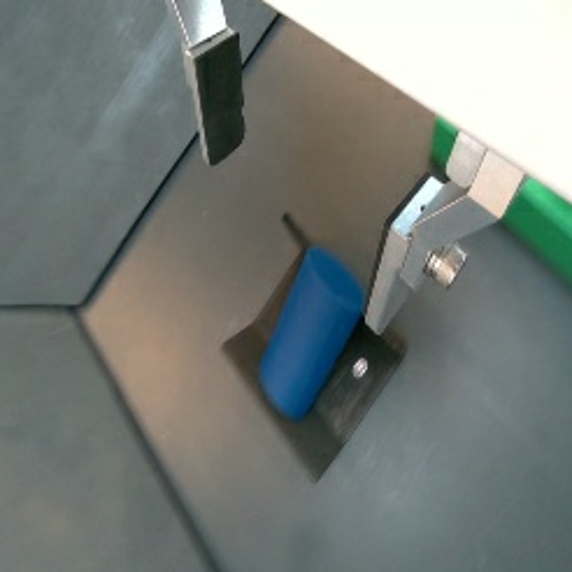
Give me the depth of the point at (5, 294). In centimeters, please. 39.5 cm from the camera.
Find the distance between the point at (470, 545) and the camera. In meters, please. 0.283 m or so.
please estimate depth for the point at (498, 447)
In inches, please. 11.3 in.
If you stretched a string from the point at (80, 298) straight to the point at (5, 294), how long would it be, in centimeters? My estimate is 7.6 cm.
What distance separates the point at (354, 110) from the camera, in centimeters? Approximately 36.8 cm.
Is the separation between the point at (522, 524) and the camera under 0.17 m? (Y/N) N
